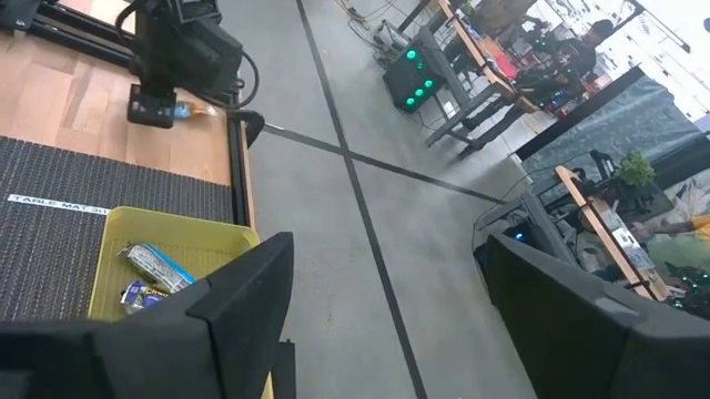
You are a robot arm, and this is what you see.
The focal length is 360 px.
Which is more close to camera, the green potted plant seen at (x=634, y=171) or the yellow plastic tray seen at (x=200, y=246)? yellow plastic tray
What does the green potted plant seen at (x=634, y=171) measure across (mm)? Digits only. 224
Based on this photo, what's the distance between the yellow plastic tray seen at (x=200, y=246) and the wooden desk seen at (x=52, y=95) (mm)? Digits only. 302
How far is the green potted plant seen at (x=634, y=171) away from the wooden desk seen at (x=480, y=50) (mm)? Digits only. 1607
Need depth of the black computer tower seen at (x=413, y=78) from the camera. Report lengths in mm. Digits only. 3555
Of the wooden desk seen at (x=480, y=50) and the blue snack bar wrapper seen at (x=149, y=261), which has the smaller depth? blue snack bar wrapper
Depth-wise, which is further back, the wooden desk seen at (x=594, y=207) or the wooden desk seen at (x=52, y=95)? wooden desk seen at (x=594, y=207)
